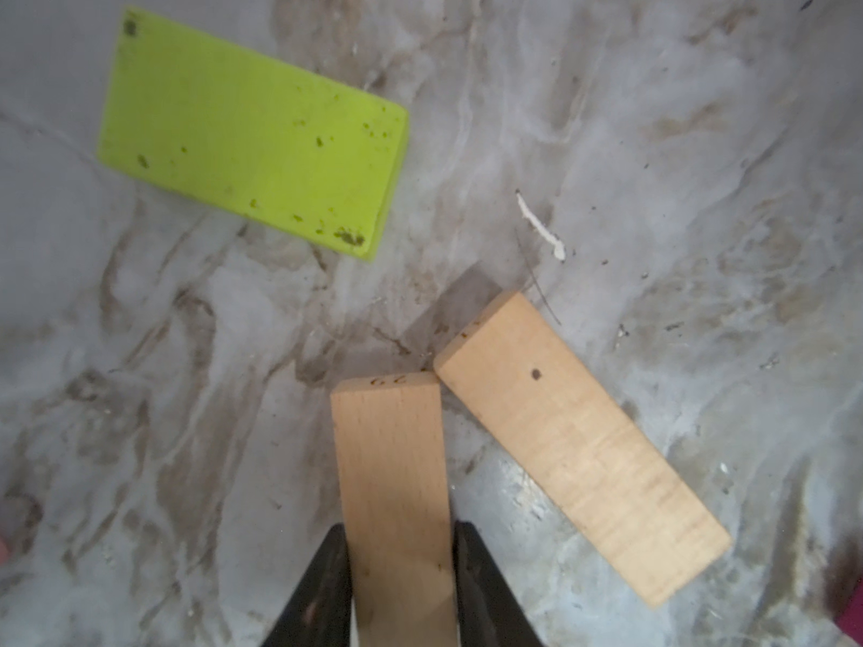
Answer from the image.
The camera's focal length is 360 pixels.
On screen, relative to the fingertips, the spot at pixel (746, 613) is lower.
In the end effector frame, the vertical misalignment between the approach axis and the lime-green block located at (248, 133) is 3.5 in up.
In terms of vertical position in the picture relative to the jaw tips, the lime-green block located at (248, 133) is further up.
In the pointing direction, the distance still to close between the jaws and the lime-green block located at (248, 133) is 0.9 in.
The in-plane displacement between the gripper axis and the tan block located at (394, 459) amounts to 0.1 in left and 1.1 in up.
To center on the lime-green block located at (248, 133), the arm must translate left.
